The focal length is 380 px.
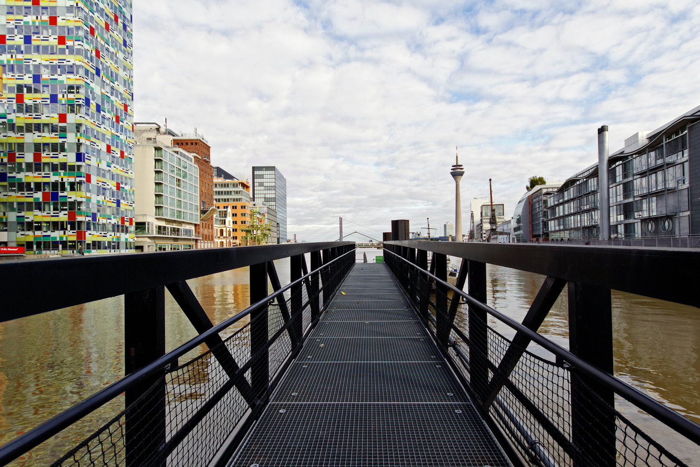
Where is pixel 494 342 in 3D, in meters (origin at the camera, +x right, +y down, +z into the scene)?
(0.95, 0.71, 2.47)

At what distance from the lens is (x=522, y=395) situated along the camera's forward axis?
1.99m

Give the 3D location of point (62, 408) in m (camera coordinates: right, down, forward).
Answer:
(-5.46, 3.33, 7.39)

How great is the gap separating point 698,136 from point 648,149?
21.5 feet

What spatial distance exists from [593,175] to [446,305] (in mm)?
53181

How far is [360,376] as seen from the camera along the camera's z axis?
3.40 m

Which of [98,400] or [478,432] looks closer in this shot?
[98,400]

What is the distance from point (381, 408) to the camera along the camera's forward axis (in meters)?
2.75

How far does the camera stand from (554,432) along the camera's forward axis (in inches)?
66.0

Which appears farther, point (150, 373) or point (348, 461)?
point (348, 461)

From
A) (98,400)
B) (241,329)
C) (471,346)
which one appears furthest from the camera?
(471,346)

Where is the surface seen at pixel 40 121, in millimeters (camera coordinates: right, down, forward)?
(-32061, -11629, 40621)

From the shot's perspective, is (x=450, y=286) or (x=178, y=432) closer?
(x=178, y=432)

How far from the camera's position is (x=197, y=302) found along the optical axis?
1.93m

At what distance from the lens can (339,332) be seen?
4.93m

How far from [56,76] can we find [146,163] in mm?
19112

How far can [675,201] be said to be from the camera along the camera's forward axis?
31.6 m

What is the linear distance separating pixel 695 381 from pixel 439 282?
918 cm

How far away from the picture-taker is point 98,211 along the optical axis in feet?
140

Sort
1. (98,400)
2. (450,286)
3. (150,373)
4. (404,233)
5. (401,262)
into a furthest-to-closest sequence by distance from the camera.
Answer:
1. (404,233)
2. (401,262)
3. (450,286)
4. (150,373)
5. (98,400)

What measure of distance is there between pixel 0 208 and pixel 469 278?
51953 millimetres

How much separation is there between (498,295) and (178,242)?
57.0 meters

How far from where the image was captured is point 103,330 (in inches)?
560
